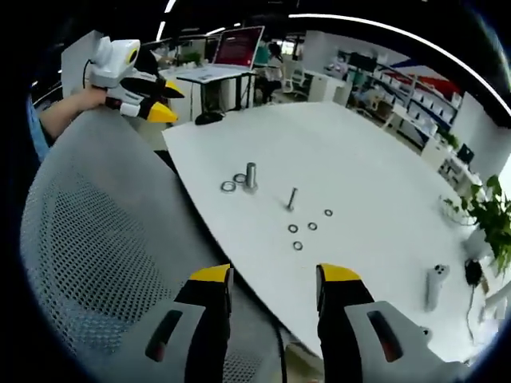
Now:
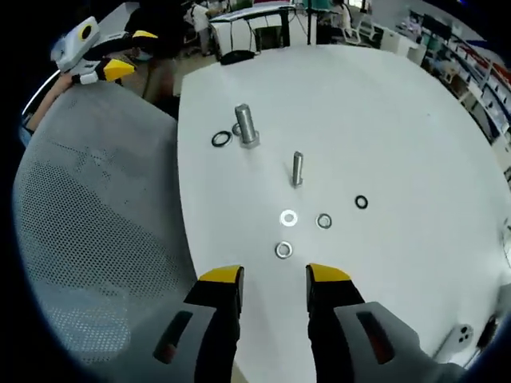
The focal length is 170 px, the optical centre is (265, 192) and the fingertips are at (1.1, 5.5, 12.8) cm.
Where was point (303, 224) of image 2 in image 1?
[301, 230]
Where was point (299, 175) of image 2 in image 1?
[292, 203]
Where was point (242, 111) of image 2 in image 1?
[251, 167]
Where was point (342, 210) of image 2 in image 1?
[320, 218]
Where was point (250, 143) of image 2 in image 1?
[252, 188]
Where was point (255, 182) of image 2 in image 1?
[264, 212]
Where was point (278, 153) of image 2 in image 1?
[272, 191]
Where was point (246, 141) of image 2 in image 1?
[250, 187]
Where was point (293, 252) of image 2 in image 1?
[302, 247]
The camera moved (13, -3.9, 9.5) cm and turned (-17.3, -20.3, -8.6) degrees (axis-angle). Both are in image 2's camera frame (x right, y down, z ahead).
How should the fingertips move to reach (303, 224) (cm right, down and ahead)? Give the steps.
Match in image 1: (301, 230)
Lens distortion: small
With the camera's turn undone = (301, 230) rotated by (17.3, 20.3, 8.6) degrees = (367, 190)
Disparity in x = 367 - 303 = 64 px
Pixels from centre = 367 - 265 = 102 px
Depth = (focal length × move right - pixels from centre × move ahead) / disparity = (170 × 13 - 102 × 9.5) / 64 = (2210 - 969) / 64 = 1241 / 64 = 19.4 cm
Right of the camera ≈ 4.4 cm
Down from the camera ≈ 3.8 cm
Offset = (right, down, depth) - fingertips = (4.4, 3.8, 19.4) - (1.1, 5.5, 12.8) = (3.3, -1.7, 6.6) cm
Would closing now pinch that exact spot? no
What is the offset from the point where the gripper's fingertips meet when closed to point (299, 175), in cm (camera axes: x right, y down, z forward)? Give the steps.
Match in image 1: (292, 203)
Lens distortion: small
With the camera's turn undone = (292, 203) rotated by (17.3, 20.3, 8.6) degrees = (364, 158)
Disparity in x = 364 - 299 = 65 px
Pixels from centre = 364 - 265 = 99 px
Depth = (focal length × move right - pixels from centre × move ahead) / disparity = (170 × 13 - 99 × 9.5) / 65 = (2210 - 940.5) / 65 = 1269.5 / 65 = 19.5 cm
Right of the camera ≈ 3.9 cm
Down from the camera ≈ -2.1 cm
Offset = (right, down, depth) - fingertips = (3.9, -2.1, 19.5) - (1.1, 5.5, 12.8) = (2.8, -7.6, 6.7) cm
Would closing now pinch that exact spot? no
